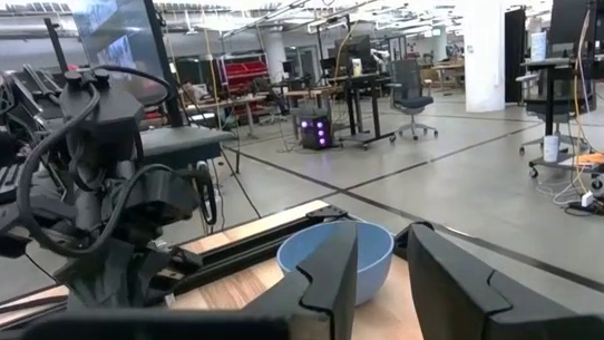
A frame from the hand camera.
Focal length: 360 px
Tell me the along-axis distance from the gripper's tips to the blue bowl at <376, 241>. Around 332 millimeters.
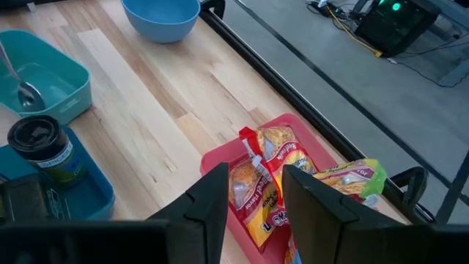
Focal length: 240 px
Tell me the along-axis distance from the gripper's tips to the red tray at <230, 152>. Around 214 millimeters.
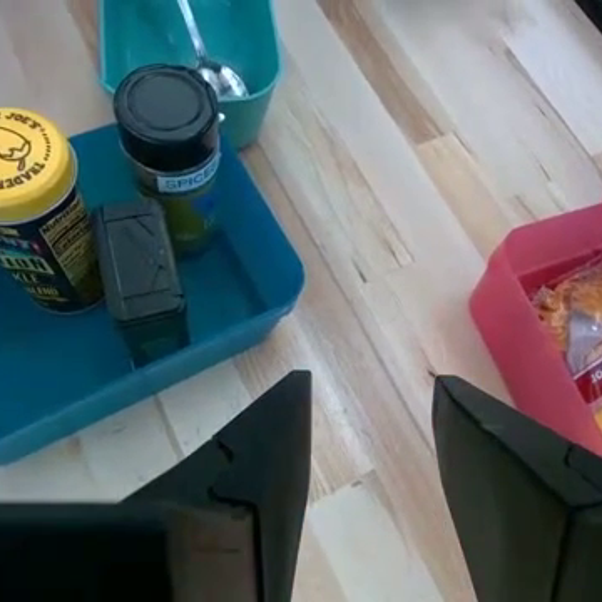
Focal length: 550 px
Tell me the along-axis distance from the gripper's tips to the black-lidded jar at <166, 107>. Around 151 millimeters.
